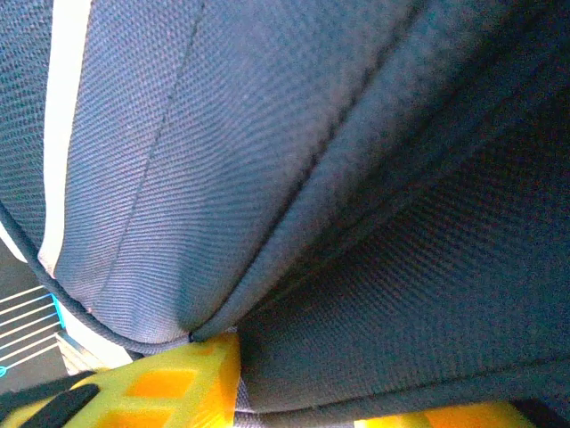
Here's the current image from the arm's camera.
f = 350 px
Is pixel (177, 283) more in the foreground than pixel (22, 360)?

Yes.

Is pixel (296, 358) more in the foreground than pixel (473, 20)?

No.

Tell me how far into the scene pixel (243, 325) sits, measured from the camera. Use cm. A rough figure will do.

8 cm.

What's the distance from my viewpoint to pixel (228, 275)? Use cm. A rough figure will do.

7 cm.

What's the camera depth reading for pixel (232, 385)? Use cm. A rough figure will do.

8 cm.

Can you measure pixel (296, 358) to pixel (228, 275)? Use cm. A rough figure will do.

2 cm.

